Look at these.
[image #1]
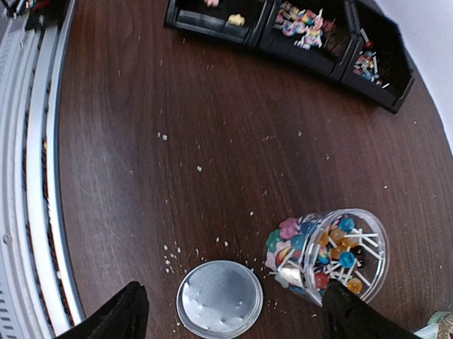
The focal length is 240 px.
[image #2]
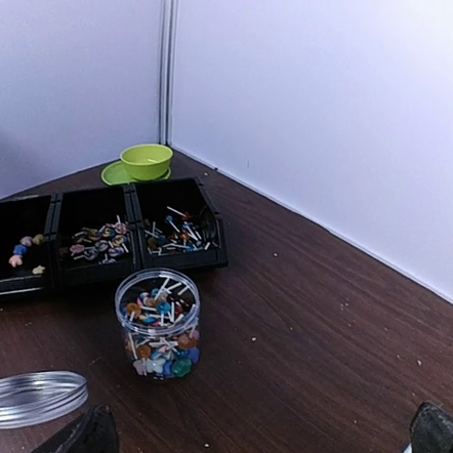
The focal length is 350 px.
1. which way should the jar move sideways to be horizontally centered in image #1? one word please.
Left
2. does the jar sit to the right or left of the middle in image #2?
Left
